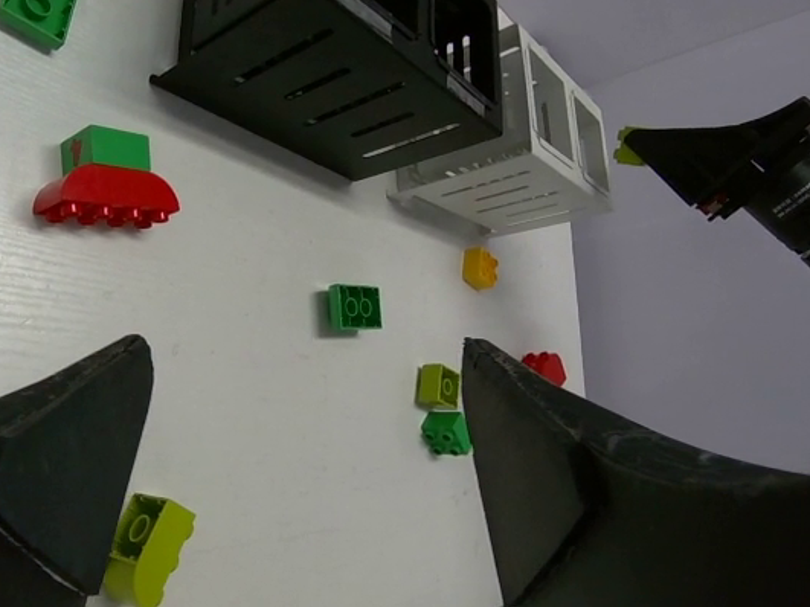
> Nudging the small lime plastic brick at (156, 528) so it sits nearer the image's vertical centre line means moving it which way, left or right?
1) right
2) left
1
> Suppose the lens faces south horizontally: is the red arched lego at (98, 192) more to the east or west of the image centre?
1) east
2) west
1
